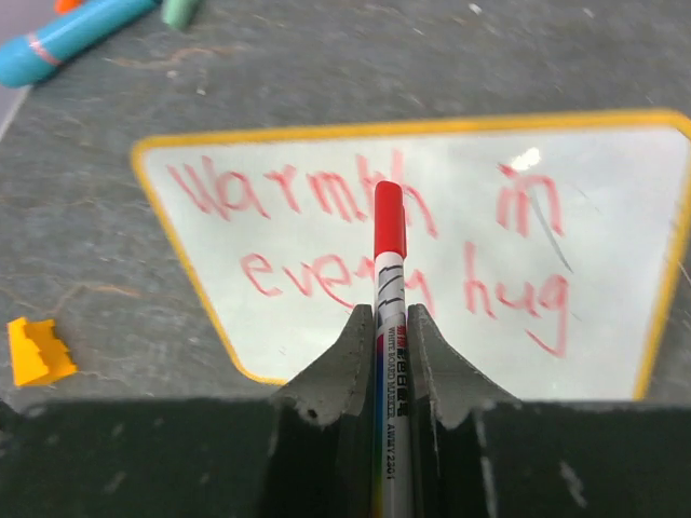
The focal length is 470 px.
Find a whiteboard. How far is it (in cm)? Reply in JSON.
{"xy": [551, 199], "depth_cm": 22.4}
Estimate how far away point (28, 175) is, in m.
0.526
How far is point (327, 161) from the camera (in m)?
0.241
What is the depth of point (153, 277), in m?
0.455
